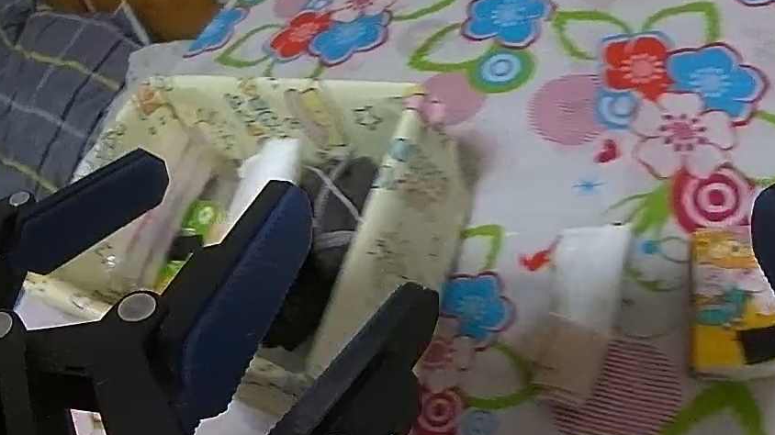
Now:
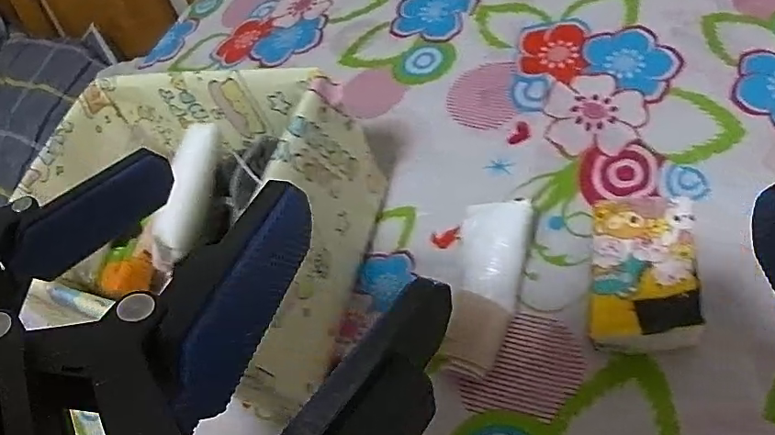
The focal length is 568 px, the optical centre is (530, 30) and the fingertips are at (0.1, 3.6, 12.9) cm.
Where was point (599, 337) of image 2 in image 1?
[701, 367]
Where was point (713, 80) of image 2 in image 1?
out of view
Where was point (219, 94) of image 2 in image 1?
[297, 104]
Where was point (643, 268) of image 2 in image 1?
[745, 298]
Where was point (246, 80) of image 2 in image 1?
[330, 91]
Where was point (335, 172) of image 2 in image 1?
[432, 196]
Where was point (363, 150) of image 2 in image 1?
[454, 169]
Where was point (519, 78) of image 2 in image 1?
[603, 92]
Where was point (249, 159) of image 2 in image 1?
[336, 178]
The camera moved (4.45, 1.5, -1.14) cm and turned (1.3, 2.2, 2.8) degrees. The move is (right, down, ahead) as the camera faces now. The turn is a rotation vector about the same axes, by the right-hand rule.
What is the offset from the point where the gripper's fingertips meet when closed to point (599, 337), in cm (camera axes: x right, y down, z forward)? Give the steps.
In image 1: (701, 367)
Lens distortion: too large to triangulate
Estimated depth: about 21.6 cm
Right of the camera: about 3.0 cm
Down from the camera: about 13.1 cm
Offset = (right, down, depth) - fingertips = (3.0, 13.1, 21.6) - (0.1, 3.6, 12.9) = (2.9, 9.5, 8.7) cm
Between the fingers? no
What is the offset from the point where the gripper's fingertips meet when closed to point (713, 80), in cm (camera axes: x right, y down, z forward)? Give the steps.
In image 1: out of view, so can't triangulate
Estimated depth: about 35.7 cm
Right of the camera: about 12.0 cm
Down from the camera: about 3.2 cm
Offset = (right, down, depth) - fingertips = (12.0, 3.2, 35.7) - (0.1, 3.6, 12.9) = (11.9, -0.4, 22.8) cm
Between the fingers? no
